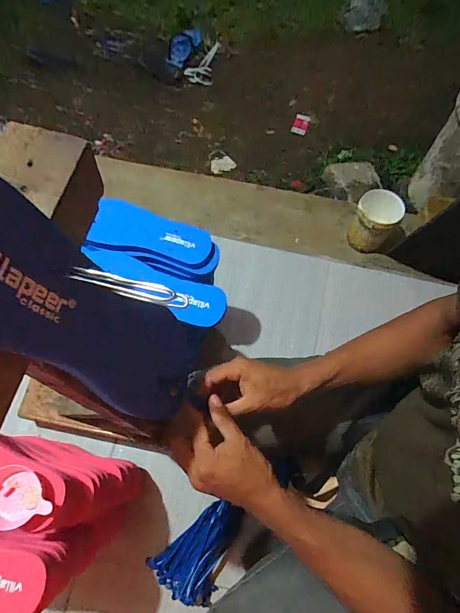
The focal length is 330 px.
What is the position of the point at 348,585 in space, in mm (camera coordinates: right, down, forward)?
(112, 262, 252)

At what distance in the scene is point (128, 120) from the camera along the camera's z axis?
150.1cm

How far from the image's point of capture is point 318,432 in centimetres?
43.9

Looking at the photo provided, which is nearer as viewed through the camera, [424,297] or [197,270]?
[197,270]

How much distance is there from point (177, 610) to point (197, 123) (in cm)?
166.5

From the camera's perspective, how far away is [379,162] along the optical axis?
4.730 feet

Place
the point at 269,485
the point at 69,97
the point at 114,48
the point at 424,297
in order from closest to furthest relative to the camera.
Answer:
the point at 269,485 → the point at 424,297 → the point at 69,97 → the point at 114,48

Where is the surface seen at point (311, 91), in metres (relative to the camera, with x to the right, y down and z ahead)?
(0.353, -0.856, 1.654)

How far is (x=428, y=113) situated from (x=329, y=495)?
156.2 centimetres

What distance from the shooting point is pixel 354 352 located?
1.229 ft

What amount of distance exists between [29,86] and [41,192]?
173.9cm

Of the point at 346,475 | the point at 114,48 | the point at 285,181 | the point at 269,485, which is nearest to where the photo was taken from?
the point at 269,485

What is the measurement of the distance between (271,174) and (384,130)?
483mm

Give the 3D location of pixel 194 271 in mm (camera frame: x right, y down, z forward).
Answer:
(-58, -45, 585)

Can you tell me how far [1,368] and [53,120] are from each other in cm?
176.8

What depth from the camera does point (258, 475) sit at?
0.900ft

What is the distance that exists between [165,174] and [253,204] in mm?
307

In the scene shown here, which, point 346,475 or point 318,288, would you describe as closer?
point 346,475

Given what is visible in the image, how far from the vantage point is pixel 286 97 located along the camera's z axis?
168.5cm

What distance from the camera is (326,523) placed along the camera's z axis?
28.2 centimetres

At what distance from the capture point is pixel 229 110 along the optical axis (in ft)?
5.37

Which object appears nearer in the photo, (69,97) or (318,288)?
(318,288)

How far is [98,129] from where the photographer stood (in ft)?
5.29
